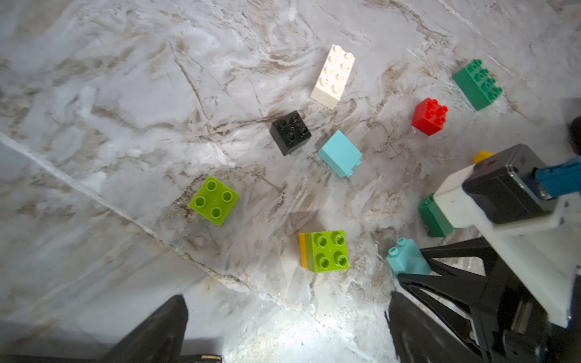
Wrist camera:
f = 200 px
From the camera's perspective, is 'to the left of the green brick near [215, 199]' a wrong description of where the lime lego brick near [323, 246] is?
yes

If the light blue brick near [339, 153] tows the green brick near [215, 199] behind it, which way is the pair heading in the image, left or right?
right

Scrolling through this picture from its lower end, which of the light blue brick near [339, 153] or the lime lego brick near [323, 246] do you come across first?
the lime lego brick

